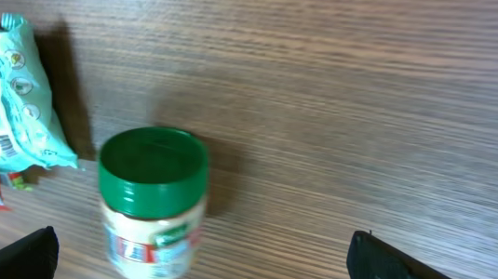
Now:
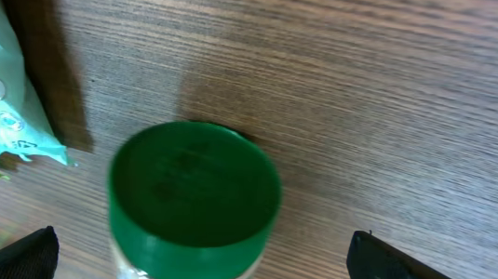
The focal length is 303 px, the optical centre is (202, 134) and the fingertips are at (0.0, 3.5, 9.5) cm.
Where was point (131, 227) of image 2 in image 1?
[111, 176]
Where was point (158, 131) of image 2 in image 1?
[136, 131]
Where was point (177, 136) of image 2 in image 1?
[148, 133]
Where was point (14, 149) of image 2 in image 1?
[41, 157]
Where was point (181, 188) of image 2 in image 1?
[143, 162]
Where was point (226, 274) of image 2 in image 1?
[176, 208]
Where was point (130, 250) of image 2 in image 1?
[110, 196]
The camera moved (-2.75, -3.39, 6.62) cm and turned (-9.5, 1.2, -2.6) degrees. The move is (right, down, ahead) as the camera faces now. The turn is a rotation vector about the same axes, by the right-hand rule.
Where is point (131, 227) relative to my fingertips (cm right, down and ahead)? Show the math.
Match in image 1: (111, 176)
Lens distortion: small
Without the rotation = (111, 176) rotated by (9.5, -1.2, 2.6) degrees = (104, 121)
Disparity in y = 121 - 227 = -106 px
Pixels from centre = 121 - 134 = -13 px
Depth = (focal length * move down - pixels from centre * move ahead) / disparity = (303 * (-3.39) - (-13) * 6.62) / (-106) = (-1027.17 - (-86.06)) / (-106) = -941.11 / (-106) = 8.9 cm
Right of the camera = (x - centre x) * depth / focal length = (131 - 202) * 8.9 / 303 = -2.1 cm
Down from the camera = (y - centre y) * depth / focal length = (227 - 134) * 8.9 / 303 = 2.7 cm
From the fingertips = (right, down, depth) - fingertips = (-2.1, 2.7, 8.9) - (0.0, 3.5, 9.5) = (-2.1, -0.8, -0.6) cm
Would closing now pinch that exact spot? maybe
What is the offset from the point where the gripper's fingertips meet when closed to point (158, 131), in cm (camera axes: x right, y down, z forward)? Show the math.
Match in image 1: (136, 131)
Lens distortion: small
Without the rotation = (136, 131) rotated by (9.5, -1.2, 2.6) degrees = (130, 77)
Disparity in y = 77 - 131 = -54 px
Pixels from centre = 77 - 134 = -57 px
Depth = (focal length * move down - pixels from centre * move ahead) / disparity = (303 * (-3.39) - (-57) * 6.62) / (-54) = (-1027.17 - (-377.34)) / (-54) = -649.83 / (-54) = 12.0 cm
Right of the camera = (x - centre x) * depth / focal length = (158 - 202) * 12.0 / 303 = -1.7 cm
Down from the camera = (y - centre y) * depth / focal length = (131 - 134) * 12.0 / 303 = -0.1 cm
From the fingertips = (right, down, depth) - fingertips = (-1.7, -0.1, 12.0) - (0.0, 3.5, 9.5) = (-1.7, -3.6, 2.5) cm
Would closing now pinch that exact spot? no
